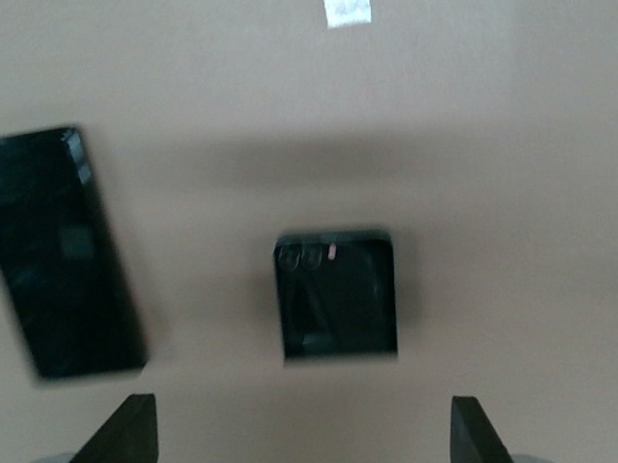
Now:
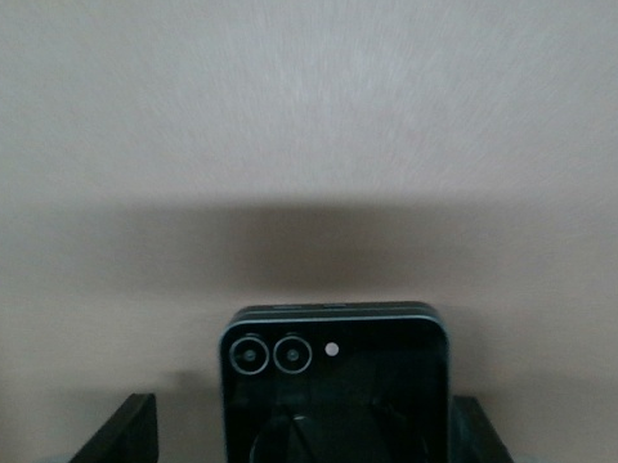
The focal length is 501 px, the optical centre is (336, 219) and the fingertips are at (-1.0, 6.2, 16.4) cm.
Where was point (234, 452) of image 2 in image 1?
[284, 315]
